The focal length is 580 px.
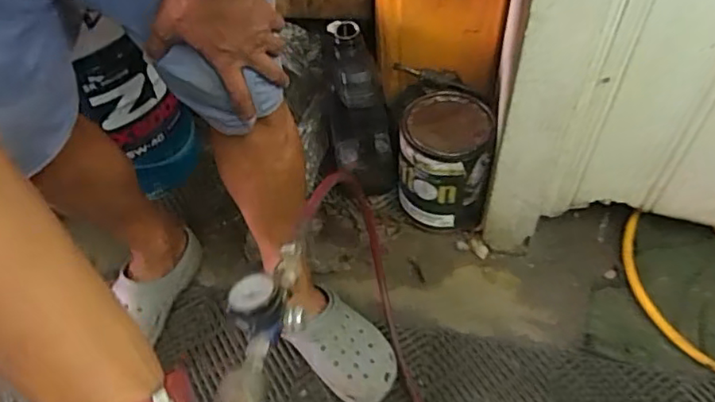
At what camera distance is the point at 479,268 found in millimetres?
1062

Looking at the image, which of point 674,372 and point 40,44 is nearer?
point 40,44

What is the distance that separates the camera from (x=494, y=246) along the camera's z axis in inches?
42.21

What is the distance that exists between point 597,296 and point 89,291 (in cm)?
91.1

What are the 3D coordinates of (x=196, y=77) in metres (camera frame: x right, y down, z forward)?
(-0.172, -0.132, 0.625)

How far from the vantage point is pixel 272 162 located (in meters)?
0.78

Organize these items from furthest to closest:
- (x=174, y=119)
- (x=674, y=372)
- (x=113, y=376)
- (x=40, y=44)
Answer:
(x=174, y=119)
(x=674, y=372)
(x=40, y=44)
(x=113, y=376)

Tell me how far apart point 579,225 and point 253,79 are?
2.371ft

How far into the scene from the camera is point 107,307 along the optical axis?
1.042 feet

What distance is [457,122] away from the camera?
0.96 metres

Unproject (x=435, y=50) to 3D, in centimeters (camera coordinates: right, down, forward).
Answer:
(14.5, -28.0, 108.5)

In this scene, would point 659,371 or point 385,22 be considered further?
point 385,22

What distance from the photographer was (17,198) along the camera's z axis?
293 mm

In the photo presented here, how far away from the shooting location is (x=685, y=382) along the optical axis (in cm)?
91.6

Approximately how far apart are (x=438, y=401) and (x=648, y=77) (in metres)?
0.57

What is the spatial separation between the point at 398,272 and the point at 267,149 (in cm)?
42.0

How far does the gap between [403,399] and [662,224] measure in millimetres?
574

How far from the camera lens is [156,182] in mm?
1192

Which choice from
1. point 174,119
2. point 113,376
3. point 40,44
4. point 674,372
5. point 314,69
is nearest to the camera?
point 113,376

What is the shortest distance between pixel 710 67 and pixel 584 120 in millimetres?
171

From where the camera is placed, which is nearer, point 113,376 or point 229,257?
point 113,376

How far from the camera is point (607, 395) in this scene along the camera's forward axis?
2.965 feet

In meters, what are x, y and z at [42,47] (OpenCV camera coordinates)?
(-0.325, -0.158, 0.603)
